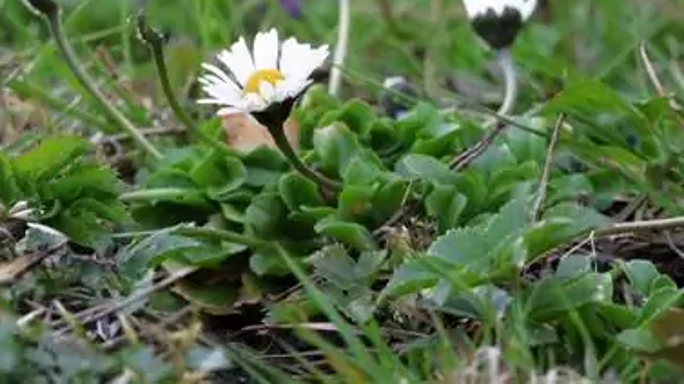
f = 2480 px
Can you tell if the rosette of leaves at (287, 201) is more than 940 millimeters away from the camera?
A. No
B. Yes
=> A. No
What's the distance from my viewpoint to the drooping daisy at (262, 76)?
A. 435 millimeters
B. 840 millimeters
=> A. 435 millimeters
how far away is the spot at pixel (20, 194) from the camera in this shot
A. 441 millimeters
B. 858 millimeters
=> A. 441 millimeters
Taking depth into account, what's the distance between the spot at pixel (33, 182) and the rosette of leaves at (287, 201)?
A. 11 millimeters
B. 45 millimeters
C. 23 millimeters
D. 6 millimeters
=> B. 45 millimeters
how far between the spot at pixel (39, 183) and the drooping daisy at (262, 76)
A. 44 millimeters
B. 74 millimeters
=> A. 44 millimeters
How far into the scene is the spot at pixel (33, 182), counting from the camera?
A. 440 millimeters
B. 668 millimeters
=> A. 440 millimeters
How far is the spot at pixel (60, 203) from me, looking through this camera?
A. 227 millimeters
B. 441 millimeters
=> B. 441 millimeters
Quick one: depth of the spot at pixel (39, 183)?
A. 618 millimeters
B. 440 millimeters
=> B. 440 millimeters
